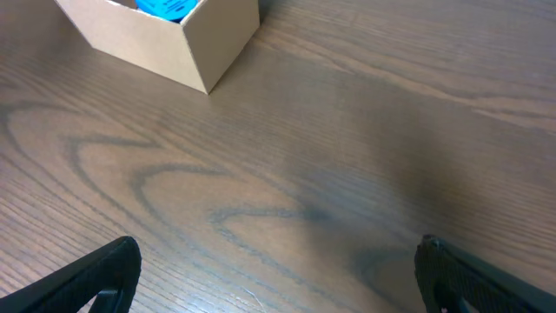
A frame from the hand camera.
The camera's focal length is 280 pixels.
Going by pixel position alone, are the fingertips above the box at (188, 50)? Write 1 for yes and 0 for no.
0.
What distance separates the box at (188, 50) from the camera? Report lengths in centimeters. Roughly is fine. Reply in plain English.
The box at (188, 50) sits about 28 cm away.
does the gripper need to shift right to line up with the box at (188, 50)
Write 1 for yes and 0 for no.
0
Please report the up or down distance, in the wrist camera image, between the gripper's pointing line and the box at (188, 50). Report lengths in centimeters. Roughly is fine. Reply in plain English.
5 cm up.
